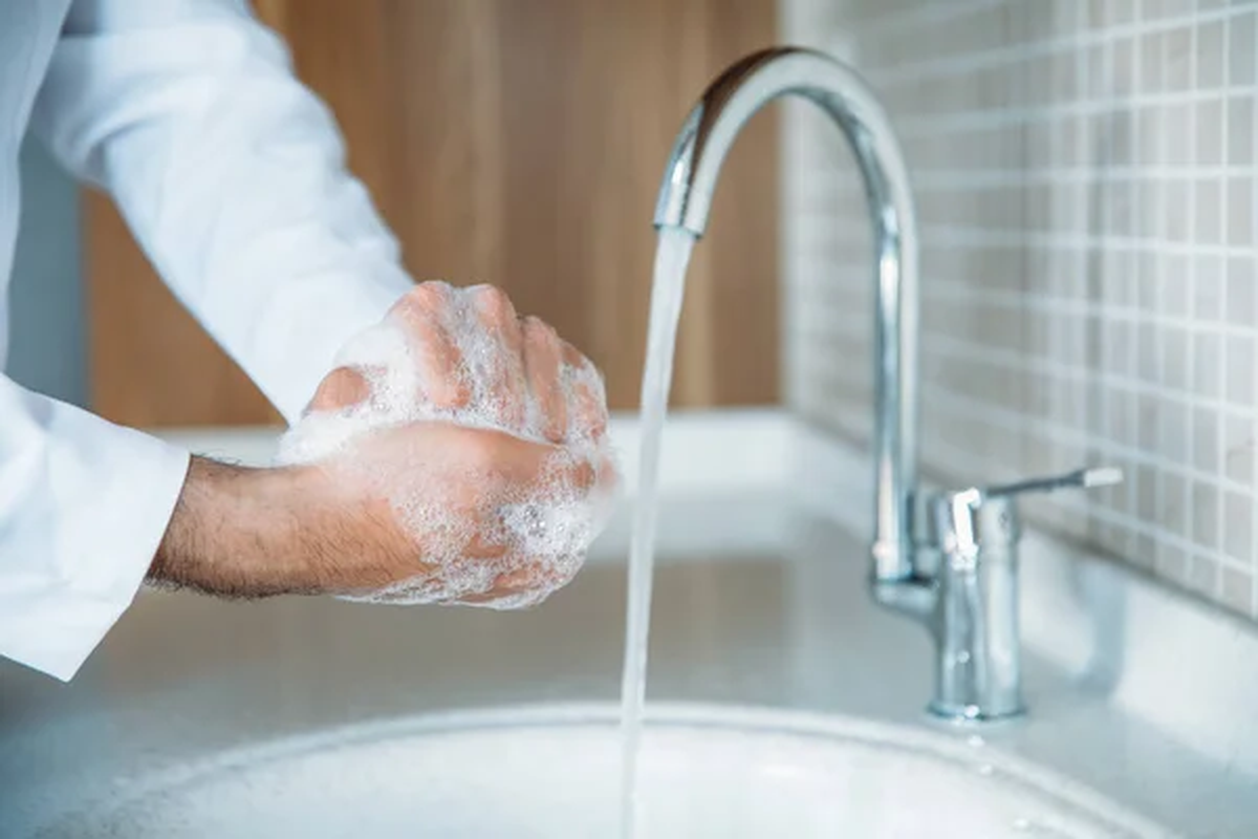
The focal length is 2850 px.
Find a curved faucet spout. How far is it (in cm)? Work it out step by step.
Position in the image: (890, 246)
Opposite edges: (760, 53), (911, 573)
Size in pixels = sqrt((911 - 760)**2 + (573 - 53)**2) = 541 px
Actual size ~ 21.7 cm
Depth = focal length * actual size / size in pixels = 2850 * 21.7 / 541 = 114.3 cm
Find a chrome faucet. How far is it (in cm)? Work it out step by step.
Position in the image: (969, 521)
Opposite edges: (762, 55), (1007, 716)
Size in pixels = sqrt((1007 - 762)**2 + (716 - 55)**2) = 705 px
Actual size ~ 27.8 cm
Depth = focal length * actual size / size in pixels = 2850 * 27.8 / 705 = 112.4 cm
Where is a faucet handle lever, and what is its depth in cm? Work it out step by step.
Position in the image: (1001, 510)
Opposite edges: (936, 535), (1116, 468)
Size in pixels = sqrt((1116 - 936)**2 + (535 - 468)**2) = 192 px
Actual size ~ 7.5 cm
Depth = focal length * actual size / size in pixels = 2850 * 7.5 / 192 = 111.3 cm
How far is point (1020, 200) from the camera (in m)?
1.30
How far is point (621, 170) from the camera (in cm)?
168.7
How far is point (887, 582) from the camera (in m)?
1.16
